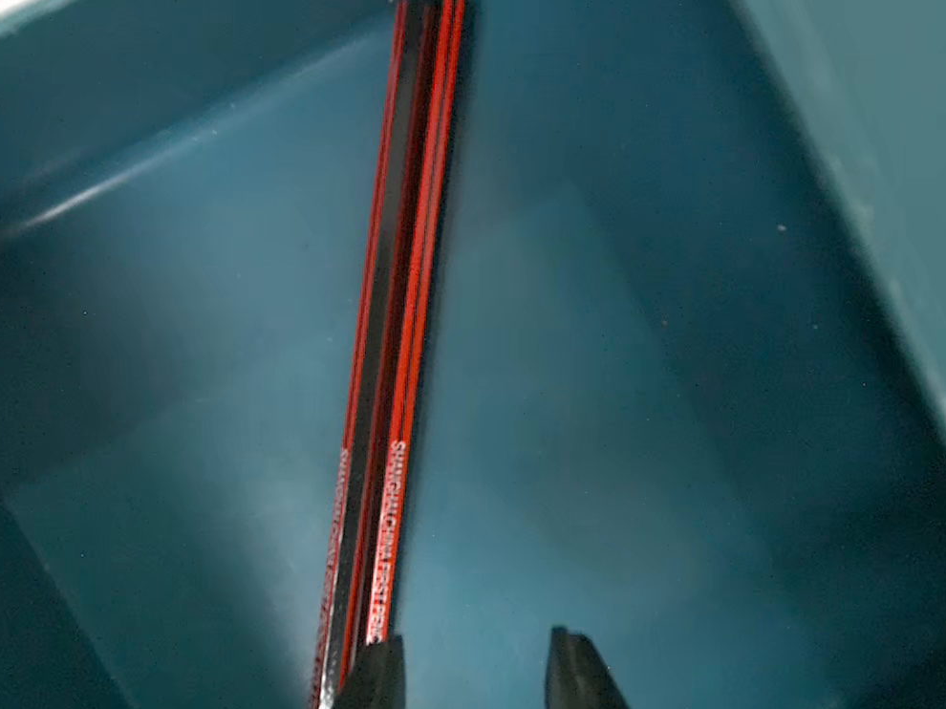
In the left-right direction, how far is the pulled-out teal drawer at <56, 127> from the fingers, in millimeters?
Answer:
left: 66mm
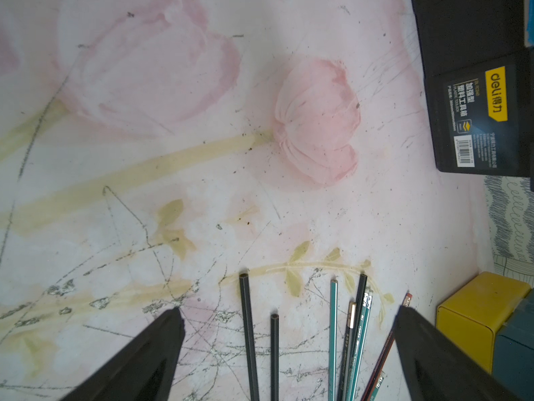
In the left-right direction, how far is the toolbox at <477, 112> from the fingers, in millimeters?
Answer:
right: 222mm
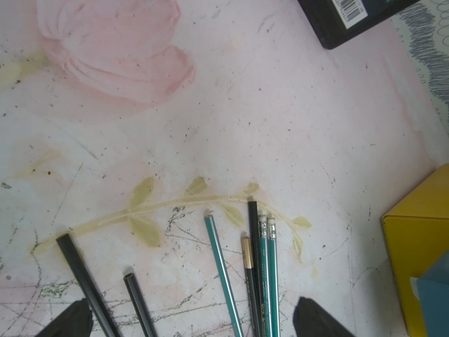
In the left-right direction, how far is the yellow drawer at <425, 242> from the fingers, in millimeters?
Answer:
right: 272mm
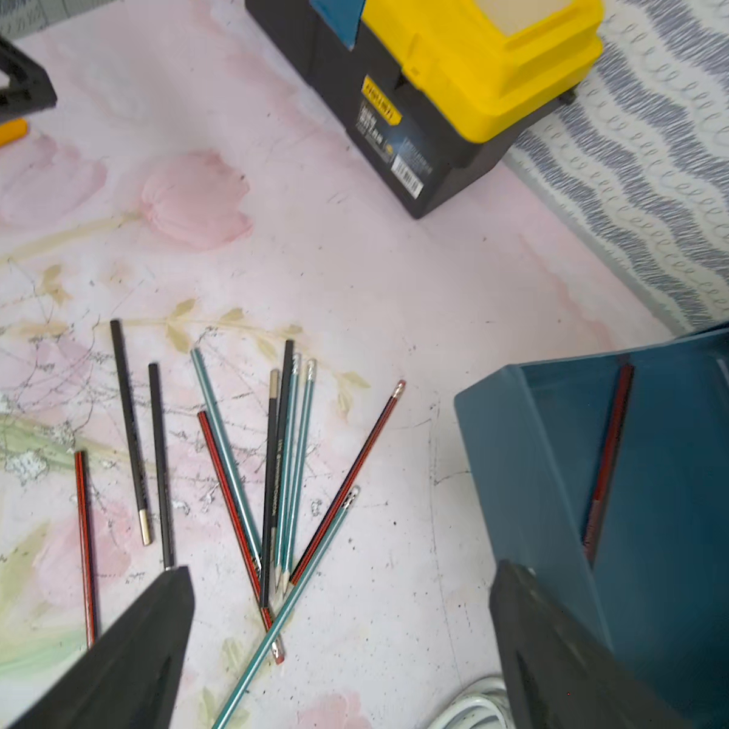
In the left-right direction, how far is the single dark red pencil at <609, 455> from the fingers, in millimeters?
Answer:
right: 159mm
